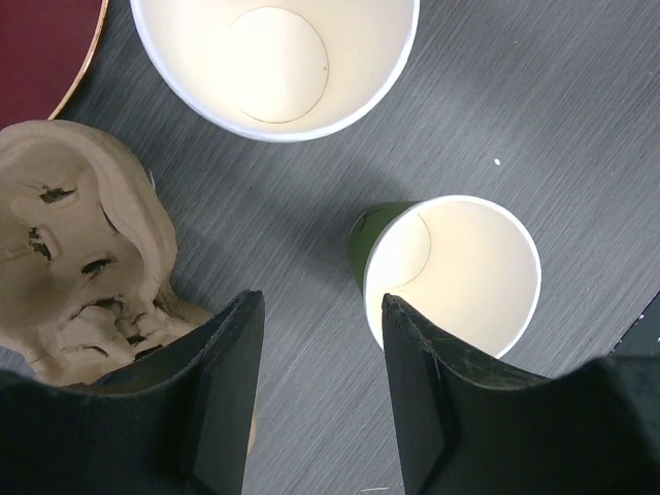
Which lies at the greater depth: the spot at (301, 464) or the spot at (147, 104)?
spot at (301, 464)

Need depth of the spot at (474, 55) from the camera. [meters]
0.277

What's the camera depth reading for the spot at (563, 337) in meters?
0.334

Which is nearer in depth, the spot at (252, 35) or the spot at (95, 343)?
spot at (95, 343)

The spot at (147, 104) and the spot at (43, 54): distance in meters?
0.061

